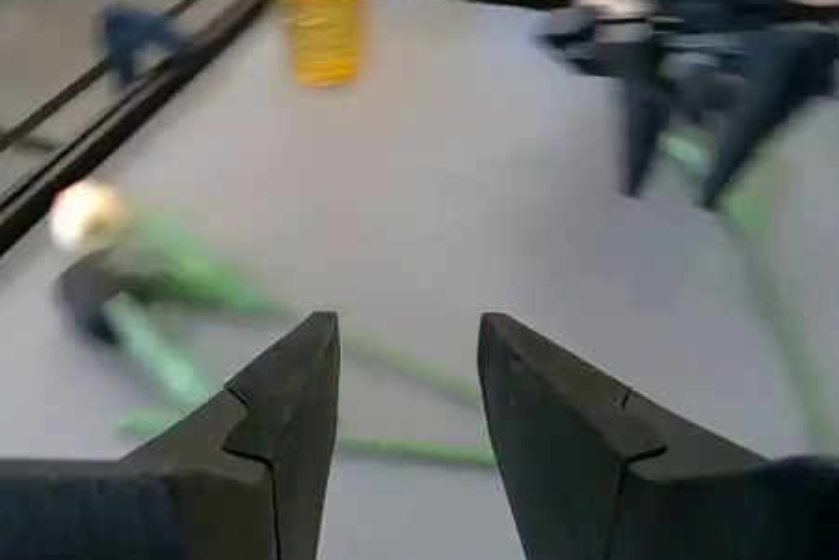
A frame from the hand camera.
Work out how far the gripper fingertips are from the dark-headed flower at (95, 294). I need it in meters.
0.226

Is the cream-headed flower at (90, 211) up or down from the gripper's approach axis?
down

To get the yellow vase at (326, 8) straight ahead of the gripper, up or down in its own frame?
up

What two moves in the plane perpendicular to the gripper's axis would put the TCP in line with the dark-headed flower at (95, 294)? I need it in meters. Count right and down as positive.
[-0.138, 0.068]

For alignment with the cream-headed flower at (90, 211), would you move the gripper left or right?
left

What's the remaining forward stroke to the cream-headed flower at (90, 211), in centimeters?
22.3

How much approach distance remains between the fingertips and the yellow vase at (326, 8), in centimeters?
36.6

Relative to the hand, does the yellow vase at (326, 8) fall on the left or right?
left

